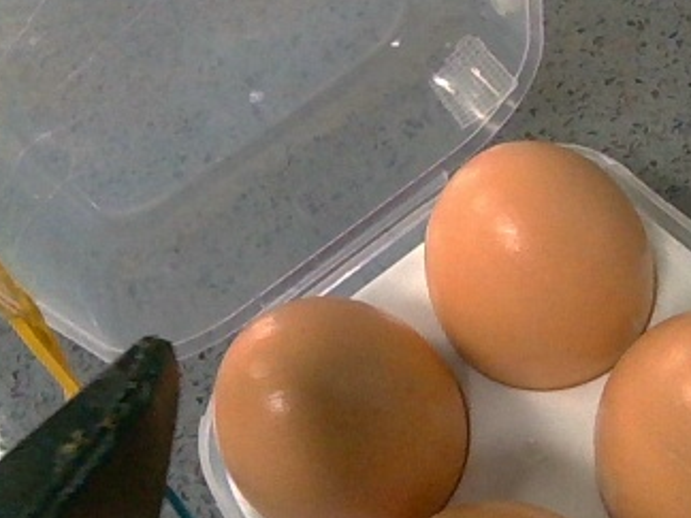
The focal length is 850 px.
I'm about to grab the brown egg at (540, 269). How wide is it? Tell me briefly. 3.8cm or so.
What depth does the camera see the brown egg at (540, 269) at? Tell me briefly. 13.4cm, roughly.
